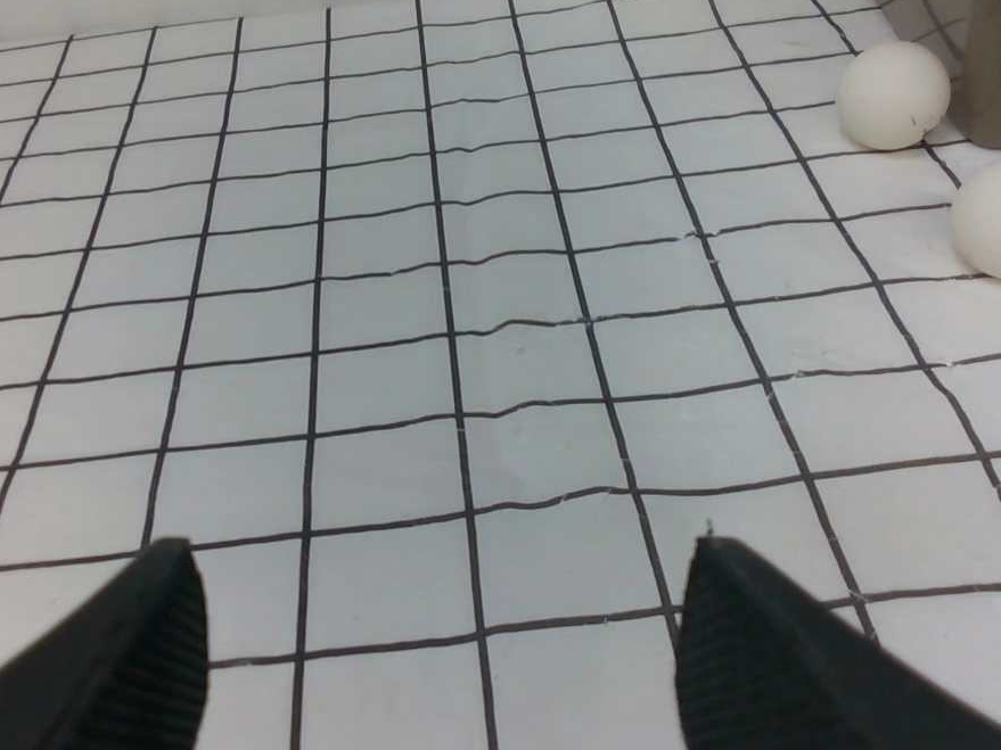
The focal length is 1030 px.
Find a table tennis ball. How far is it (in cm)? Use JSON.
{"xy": [896, 80], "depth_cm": 38.4}
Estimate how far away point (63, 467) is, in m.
0.33
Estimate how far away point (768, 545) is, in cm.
27.8
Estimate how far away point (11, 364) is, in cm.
37.2
